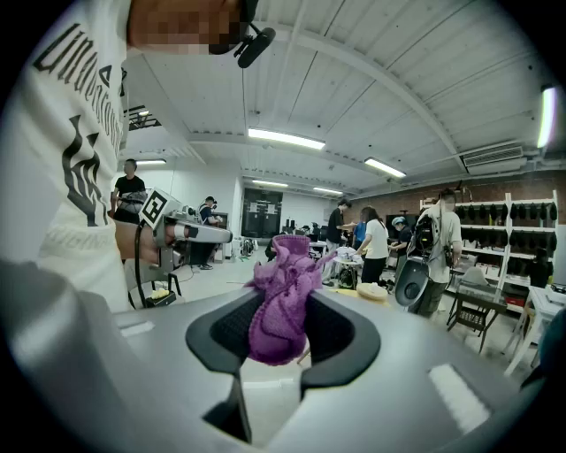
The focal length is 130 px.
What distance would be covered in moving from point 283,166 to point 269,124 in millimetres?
2084

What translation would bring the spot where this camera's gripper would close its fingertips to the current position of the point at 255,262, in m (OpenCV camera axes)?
(-0.876, 1.138, 3.733)

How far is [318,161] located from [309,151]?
2.808 feet

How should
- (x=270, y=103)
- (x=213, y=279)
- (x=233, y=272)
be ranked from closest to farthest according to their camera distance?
(x=270, y=103), (x=213, y=279), (x=233, y=272)

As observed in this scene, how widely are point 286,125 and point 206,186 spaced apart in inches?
116.30

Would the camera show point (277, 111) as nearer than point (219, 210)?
Yes

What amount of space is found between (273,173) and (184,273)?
429.2 centimetres

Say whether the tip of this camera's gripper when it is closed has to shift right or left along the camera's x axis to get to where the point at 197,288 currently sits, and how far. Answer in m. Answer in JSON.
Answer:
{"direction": "left", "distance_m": 1.501}

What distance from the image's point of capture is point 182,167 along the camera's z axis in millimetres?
3510

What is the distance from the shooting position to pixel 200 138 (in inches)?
92.43

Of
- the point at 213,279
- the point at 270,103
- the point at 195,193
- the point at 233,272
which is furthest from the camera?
the point at 195,193

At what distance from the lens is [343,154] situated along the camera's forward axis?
2.960 metres

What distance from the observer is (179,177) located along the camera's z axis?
3.494 metres

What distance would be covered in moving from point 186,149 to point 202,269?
3305 millimetres

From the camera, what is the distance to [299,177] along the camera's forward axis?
5.121m

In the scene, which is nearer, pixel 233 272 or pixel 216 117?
pixel 216 117

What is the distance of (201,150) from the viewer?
10.180 ft

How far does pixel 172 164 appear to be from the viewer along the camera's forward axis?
11.234ft

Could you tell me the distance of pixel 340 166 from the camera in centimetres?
369.5

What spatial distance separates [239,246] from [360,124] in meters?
4.377

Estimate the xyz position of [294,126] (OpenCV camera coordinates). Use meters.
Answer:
(0.176, -1.814, 2.215)

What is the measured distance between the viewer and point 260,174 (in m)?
4.853

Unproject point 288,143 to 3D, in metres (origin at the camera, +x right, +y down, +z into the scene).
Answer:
(0.088, -1.745, 2.707)

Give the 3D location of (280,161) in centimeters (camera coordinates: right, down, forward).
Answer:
(-12.0, -185.7, 384.8)

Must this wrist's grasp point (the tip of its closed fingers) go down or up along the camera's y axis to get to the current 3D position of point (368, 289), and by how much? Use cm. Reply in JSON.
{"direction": "down", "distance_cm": 42.6}

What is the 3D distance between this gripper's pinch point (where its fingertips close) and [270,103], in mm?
2476

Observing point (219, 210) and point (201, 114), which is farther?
point (219, 210)
